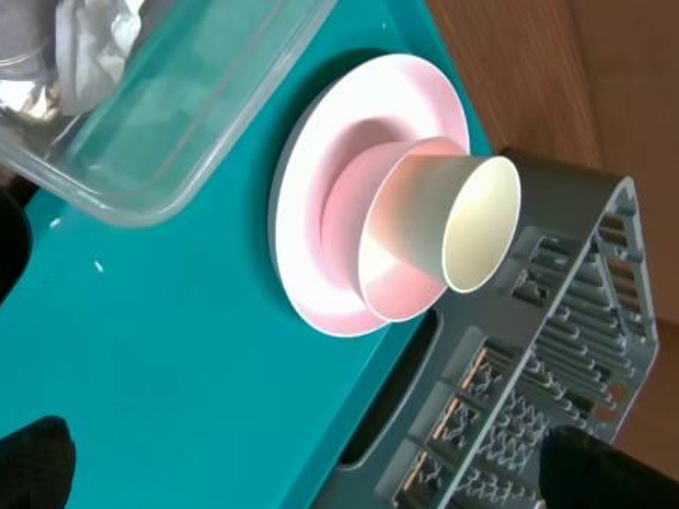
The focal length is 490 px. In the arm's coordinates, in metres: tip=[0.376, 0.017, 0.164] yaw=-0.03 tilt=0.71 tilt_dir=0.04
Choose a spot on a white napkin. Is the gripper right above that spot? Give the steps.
White napkin: at (98, 20)
Where the gripper would land: (53, 225)
Error right in the picture ~ 0.019 m
Error up in the picture ~ 0.080 m
Picture right, in the arm's axes = (cos(yaw), sin(yaw)) = (cos(-0.03), sin(-0.03)) = (1.000, -0.030)
Picture up, in the arm's axes = (-sin(yaw), cos(yaw)) = (0.030, 1.000)
Move = error right * picture right + error up * picture up = 0.019 * (1.000, -0.030) + 0.080 * (0.030, 1.000) = (0.021, 0.079) m
Goal = tip + move = (0.376, 0.017) + (0.021, 0.079) = (0.397, 0.096) m
Length of the move = sqrt(0.021**2 + 0.079**2) = 0.082 m
Lined up (within 0.02 m)? 0.082 >= 0.02, so no
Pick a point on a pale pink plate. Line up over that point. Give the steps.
Pale pink plate: at (393, 103)
Where the gripper would land: (53, 225)
Error right in the picture ~ 0.204 m
Error up in the picture ~ 0.043 m
Picture right, in the arm's axes = (cos(yaw), sin(yaw)) = (cos(-0.03), sin(-0.03)) = (1.000, -0.030)
Picture up, in the arm's axes = (-sin(yaw), cos(yaw)) = (0.030, 1.000)
Move = error right * picture right + error up * picture up = 0.204 * (1.000, -0.030) + 0.043 * (0.030, 1.000) = (0.205, 0.037) m
Goal = tip + move = (0.376, 0.017) + (0.205, 0.037) = (0.581, 0.054) m
Length of the move = sqrt(0.205**2 + 0.037**2) = 0.208 m
Lined up before moving (within 0.02 m)? 0.208 >= 0.02, so no
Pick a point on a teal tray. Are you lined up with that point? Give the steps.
Teal tray: at (211, 399)
Where the gripper would land: (53, 225)
Error right in the picture ~ 0.070 m
Error up in the picture ~ -0.130 m
Picture right, in the arm's axes = (cos(yaw), sin(yaw)) = (cos(-0.03), sin(-0.03)) = (1.000, -0.030)
Picture up, in the arm's axes = (-sin(yaw), cos(yaw)) = (0.030, 1.000)
Move = error right * picture right + error up * picture up = 0.070 * (1.000, -0.030) + (-0.130) * (0.030, 1.000) = (0.066, -0.132) m
Goal = tip + move = (0.376, 0.017) + (0.066, -0.132) = (0.442, -0.115) m
Length of the move = sqrt(0.066**2 + (-0.132)**2) = 0.148 m
Lined up (within 0.02 m)? 0.148 >= 0.02, so no
